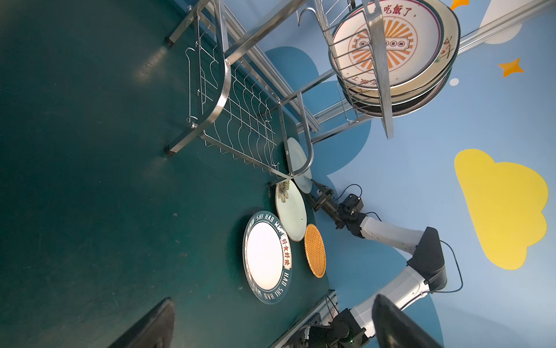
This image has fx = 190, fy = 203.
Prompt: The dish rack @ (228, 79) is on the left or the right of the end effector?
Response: left

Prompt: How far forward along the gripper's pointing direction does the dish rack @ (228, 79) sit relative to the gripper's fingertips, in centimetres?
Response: 23.3

